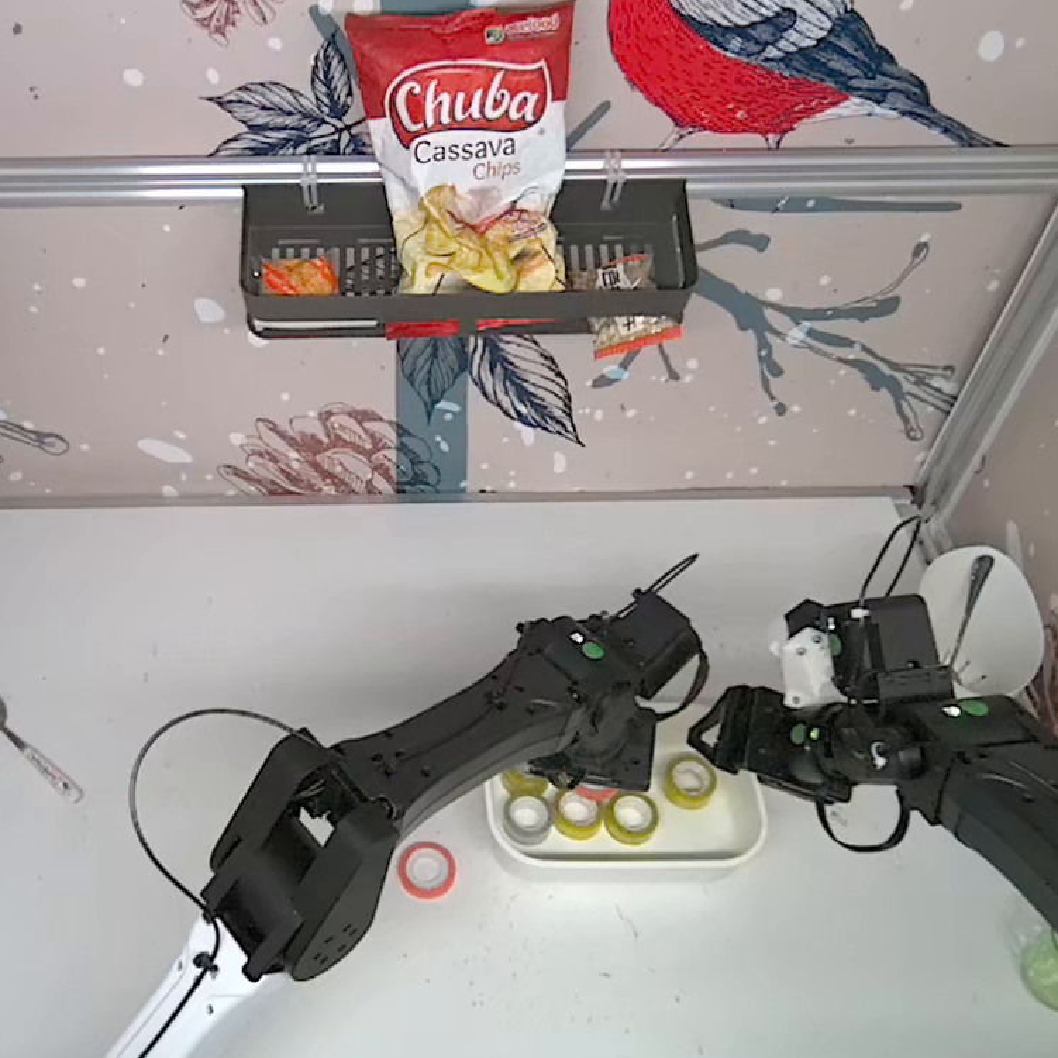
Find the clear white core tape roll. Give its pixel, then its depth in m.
(529, 819), 0.952 m
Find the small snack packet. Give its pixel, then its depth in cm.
(607, 337), 91.3 cm
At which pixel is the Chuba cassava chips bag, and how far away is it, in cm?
(465, 106), 82.0 cm
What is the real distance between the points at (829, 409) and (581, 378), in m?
0.303
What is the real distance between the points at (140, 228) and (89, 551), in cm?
38.3
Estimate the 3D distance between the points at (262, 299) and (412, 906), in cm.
56.3
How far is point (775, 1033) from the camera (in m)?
0.852
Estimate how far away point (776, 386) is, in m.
1.185
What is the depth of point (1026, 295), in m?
1.043
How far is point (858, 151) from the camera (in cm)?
96.0
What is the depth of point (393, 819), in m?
0.584
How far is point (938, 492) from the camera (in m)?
1.228
